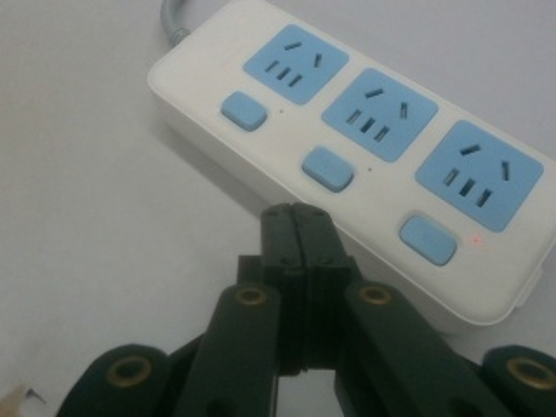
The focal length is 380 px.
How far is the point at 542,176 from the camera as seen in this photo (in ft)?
0.44

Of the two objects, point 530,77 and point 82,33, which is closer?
point 530,77

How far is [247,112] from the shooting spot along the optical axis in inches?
5.76

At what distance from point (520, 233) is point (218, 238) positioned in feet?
0.36

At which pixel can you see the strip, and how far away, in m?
(376, 148), 0.140 m

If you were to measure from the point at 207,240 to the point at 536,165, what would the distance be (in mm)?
126

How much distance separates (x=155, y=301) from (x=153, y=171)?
0.06 m

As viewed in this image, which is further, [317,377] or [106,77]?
[106,77]

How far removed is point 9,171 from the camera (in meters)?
0.18

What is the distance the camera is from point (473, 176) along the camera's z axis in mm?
135

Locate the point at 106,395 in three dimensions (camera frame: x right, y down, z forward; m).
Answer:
(-0.024, 0.026, 0.051)

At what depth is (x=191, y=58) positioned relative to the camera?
0.16m

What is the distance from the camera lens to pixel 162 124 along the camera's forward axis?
0.18 m

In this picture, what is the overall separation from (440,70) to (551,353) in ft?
0.43

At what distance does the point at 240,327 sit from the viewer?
0.06 metres

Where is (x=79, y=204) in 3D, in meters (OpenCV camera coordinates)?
(-0.091, -0.002, 0.168)

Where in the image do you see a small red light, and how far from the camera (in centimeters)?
(476, 240), 12.7 centimeters

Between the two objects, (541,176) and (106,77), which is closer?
(541,176)

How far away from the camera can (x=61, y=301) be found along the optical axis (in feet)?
0.50
